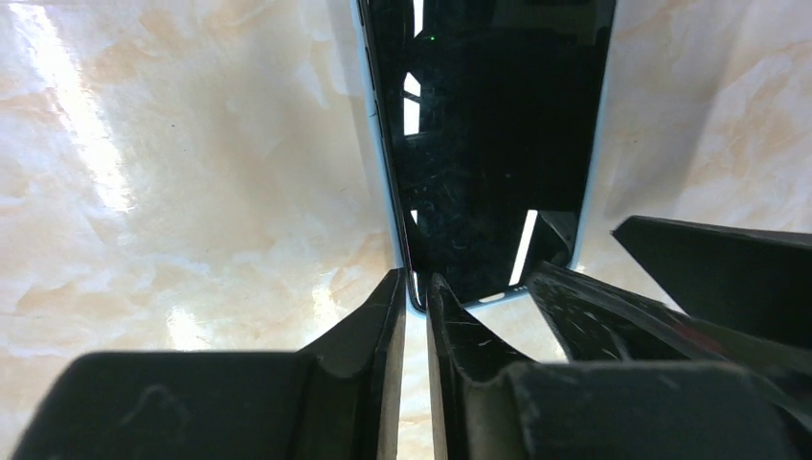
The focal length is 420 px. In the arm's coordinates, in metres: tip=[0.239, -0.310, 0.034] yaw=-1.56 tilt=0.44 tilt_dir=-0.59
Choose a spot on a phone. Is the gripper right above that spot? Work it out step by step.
Phone: pixel (485, 66)
Spot straight below the gripper: (406, 268)
Gap right in the picture ≈ 0.026 m
Gap up in the picture ≈ 0.072 m
Picture right, in the arm's axes = (cos(yaw), sin(yaw)) = (cos(-1.56), sin(-1.56)) = (0.011, -1.000)
Picture up, in the arm's axes = (-sin(yaw), cos(yaw)) = (1.000, 0.011)
Move = gap right × picture right + gap up × picture up = 0.026 × (0.011, -1.000) + 0.072 × (1.000, 0.011) = (0.072, -0.025) m
Goal = tip + move = (0.239, -0.310) + (0.072, -0.025) = (0.311, -0.335) m
Length of the move = √(0.072² + (-0.025)²) = 0.076 m
Lined up (within 0.02 m)? 0.076 ≥ 0.02, so no
